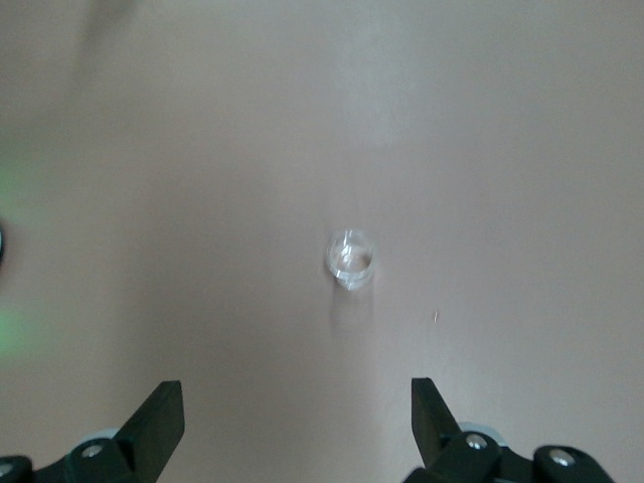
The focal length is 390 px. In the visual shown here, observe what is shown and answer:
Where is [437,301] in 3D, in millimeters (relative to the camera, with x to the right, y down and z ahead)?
(123, 64, 425)

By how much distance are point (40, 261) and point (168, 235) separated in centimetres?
17.6

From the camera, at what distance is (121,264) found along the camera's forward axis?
1.601ft

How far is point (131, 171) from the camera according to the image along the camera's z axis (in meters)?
0.53

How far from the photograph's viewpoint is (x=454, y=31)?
547 mm

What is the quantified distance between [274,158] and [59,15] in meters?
0.50

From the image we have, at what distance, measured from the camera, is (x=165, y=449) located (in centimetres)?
13.2

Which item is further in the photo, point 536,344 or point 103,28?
point 103,28

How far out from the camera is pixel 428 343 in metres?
0.41

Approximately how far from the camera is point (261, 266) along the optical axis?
46.4cm

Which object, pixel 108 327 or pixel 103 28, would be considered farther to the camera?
pixel 103 28

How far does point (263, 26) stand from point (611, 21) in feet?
1.60

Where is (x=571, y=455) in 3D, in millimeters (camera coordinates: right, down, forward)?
(61, 52, 95)

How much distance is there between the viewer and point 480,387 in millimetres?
391

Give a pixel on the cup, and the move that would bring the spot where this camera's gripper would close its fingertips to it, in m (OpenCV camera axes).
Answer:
(352,257), offset (0.044, -0.043, 0.290)

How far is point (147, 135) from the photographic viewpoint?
55.1 centimetres

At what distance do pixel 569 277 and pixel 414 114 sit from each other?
26.9 cm
